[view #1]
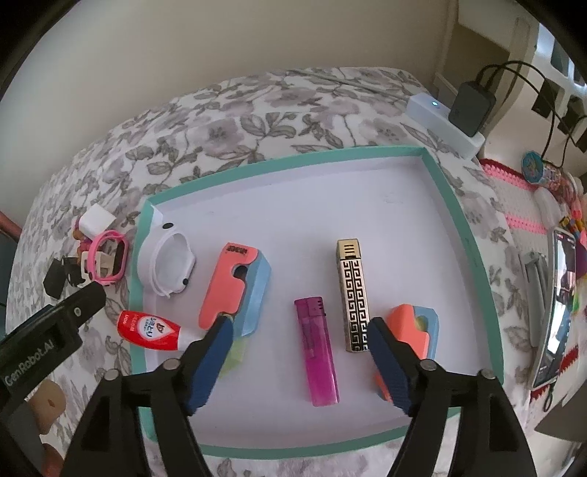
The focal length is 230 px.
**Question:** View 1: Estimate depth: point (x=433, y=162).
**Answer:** About 17.3 cm.

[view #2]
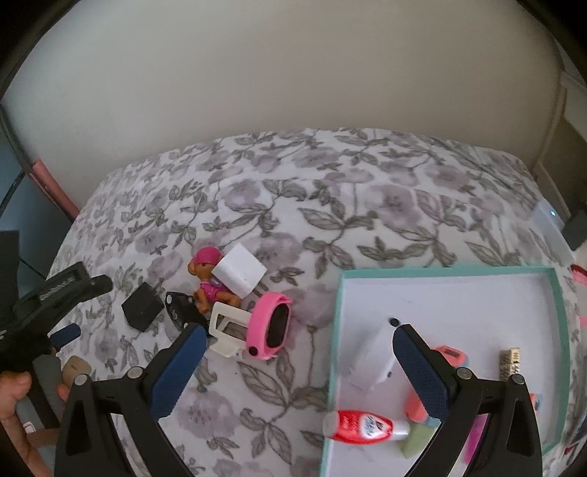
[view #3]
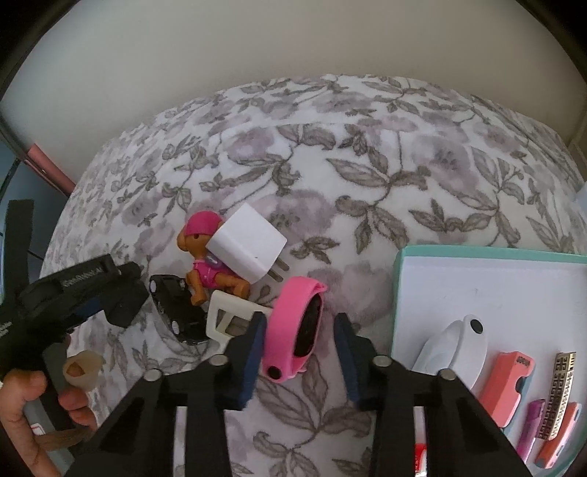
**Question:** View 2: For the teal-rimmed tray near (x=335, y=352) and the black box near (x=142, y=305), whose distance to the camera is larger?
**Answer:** The black box.

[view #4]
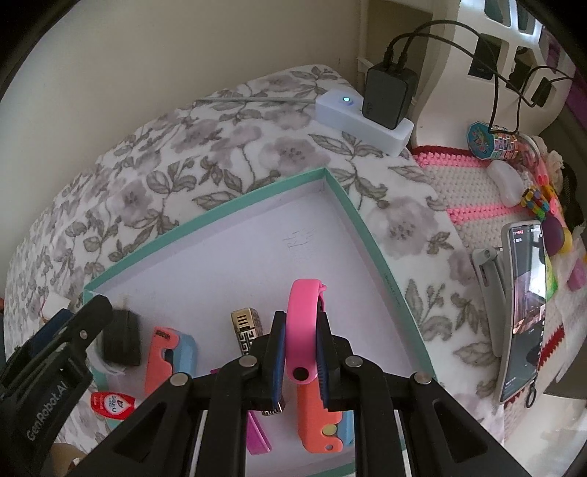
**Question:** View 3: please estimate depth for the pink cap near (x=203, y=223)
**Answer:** About 16.0 cm.

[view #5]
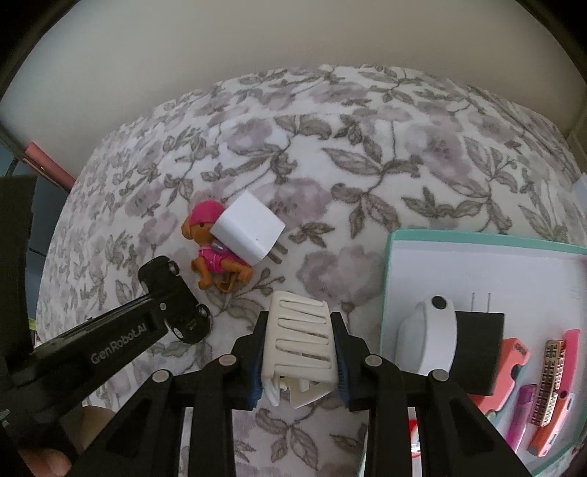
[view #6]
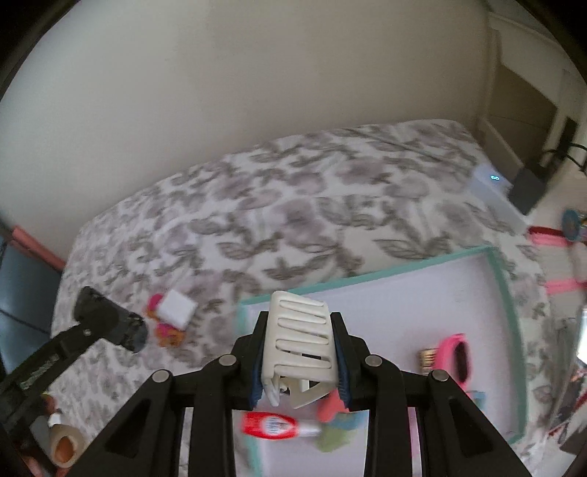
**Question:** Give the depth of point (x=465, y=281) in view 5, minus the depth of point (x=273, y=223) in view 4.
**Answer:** -6.1 cm.

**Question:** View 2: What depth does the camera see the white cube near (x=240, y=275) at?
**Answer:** About 20.8 cm.

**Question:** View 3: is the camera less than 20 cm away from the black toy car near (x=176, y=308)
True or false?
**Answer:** True.

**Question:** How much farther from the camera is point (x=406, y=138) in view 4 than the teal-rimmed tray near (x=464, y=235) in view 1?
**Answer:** 4.5 cm.

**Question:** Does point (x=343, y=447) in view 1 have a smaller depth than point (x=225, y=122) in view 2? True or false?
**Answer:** True.

